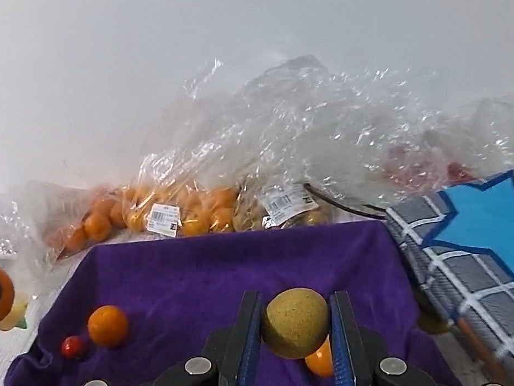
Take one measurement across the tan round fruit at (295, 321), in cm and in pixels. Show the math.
Real size: about 2.5 cm
Endpoints: (295, 287), (295, 359)
Size in the image = 359 - 287 = 72 px
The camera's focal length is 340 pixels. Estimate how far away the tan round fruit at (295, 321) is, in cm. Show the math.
Depth = focal length * real size / size in the image = 340 * 2.5 / 72 = 11.8 cm
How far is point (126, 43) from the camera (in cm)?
38.9
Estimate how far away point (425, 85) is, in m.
0.386
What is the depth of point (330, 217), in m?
0.352
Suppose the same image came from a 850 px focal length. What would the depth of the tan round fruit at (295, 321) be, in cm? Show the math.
Depth = focal length * real size / size in the image = 850 * 2.5 / 72 = 29.5 cm
